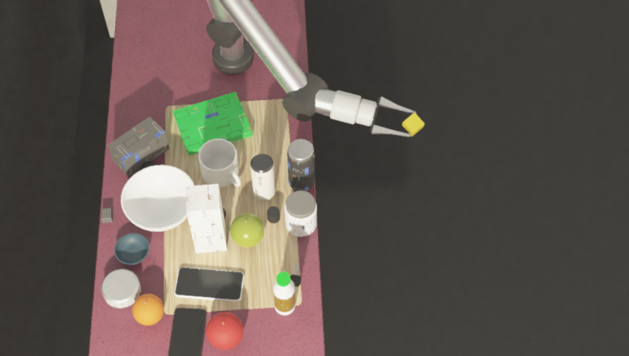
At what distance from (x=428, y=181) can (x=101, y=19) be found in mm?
1405

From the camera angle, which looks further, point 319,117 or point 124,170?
point 319,117

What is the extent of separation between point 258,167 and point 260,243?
18.3 centimetres

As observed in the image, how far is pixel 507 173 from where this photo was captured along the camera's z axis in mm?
3238

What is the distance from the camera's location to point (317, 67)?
3479mm

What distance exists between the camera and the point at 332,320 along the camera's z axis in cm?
295.3

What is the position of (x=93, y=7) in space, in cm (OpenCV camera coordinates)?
(-85.2, -65.8, 363.1)

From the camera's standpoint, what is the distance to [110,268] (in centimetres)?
217.3

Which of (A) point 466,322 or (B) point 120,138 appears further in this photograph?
(A) point 466,322

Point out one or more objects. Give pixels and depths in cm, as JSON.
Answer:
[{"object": "cylinder", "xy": [273, 214], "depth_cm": 221.1}, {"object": "block", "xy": [413, 124], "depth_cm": 225.8}]

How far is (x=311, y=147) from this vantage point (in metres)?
2.172

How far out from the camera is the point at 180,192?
2.261m

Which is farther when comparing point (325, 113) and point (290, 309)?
point (325, 113)

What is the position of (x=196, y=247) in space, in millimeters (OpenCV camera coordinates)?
(-273, 160, 2165)

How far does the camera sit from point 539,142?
3.306 metres

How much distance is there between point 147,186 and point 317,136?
1145 mm

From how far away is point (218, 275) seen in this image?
7.061ft

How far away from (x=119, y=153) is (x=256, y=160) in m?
0.343
